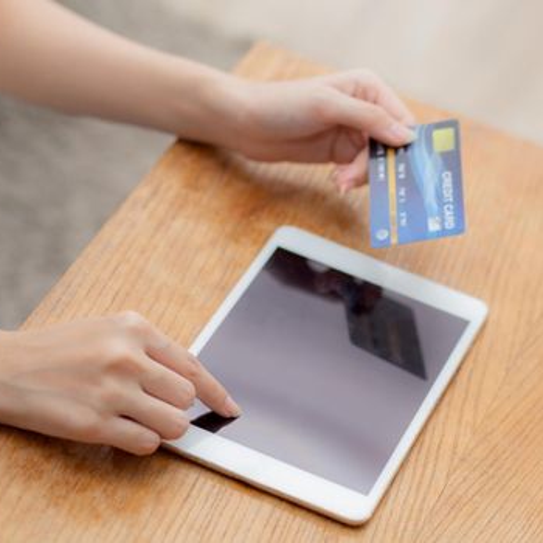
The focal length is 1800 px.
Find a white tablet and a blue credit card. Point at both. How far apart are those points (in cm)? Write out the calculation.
White tablet: at (326, 373), depth ≈ 108.2 cm
Blue credit card: at (418, 186), depth ≈ 113.0 cm
Difference across the image ≈ 12.8 cm
Depth difference = 113.0 - 108.2 = 4.8 cm
Straight-line distance = √(difference across the image² + depth difference²) = √(12.8² + 4.8²) = 13.7 cm
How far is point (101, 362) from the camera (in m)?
1.026
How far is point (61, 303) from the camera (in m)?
1.100
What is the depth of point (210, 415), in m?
1.052
